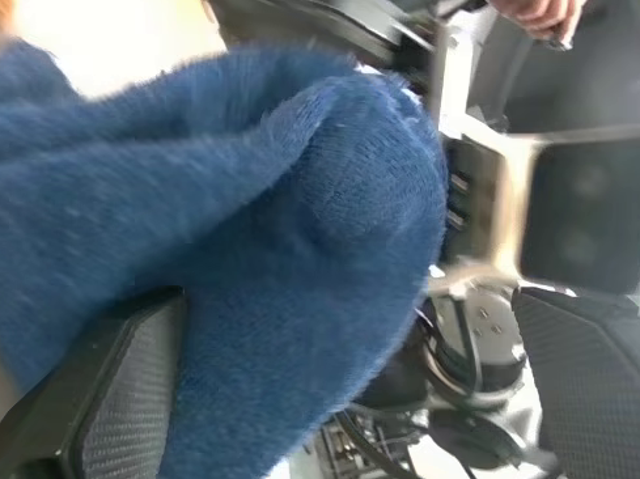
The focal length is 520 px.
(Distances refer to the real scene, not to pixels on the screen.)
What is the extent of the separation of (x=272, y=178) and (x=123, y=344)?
38mm

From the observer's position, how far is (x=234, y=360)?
9.8 centimetres

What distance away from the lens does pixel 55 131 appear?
0.083 metres

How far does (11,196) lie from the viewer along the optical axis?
0.077 meters

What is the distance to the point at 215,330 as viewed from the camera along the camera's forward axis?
9.9cm

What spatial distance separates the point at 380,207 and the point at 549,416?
4.8cm

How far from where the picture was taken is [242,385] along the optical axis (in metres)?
0.097

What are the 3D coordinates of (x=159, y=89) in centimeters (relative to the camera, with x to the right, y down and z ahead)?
(-2.8, -2.6, 9.1)

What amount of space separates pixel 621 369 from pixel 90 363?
0.232 ft

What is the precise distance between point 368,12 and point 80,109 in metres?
0.078

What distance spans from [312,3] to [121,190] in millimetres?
73

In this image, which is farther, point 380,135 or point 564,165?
point 564,165

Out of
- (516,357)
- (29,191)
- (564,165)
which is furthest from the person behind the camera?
(516,357)

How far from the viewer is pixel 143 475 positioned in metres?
0.072

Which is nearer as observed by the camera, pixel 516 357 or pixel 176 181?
pixel 176 181

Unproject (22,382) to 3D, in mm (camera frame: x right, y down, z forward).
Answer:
(-49, 24, 81)

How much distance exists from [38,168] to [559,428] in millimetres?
93

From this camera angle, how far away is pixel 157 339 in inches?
3.08

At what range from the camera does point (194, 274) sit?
98 mm

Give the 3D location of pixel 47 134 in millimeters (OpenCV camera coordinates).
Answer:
(-44, -17, 83)

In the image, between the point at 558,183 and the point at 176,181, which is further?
the point at 558,183

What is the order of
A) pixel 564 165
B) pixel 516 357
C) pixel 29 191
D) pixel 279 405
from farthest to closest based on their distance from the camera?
pixel 516 357 → pixel 564 165 → pixel 279 405 → pixel 29 191

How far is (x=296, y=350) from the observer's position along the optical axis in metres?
0.100
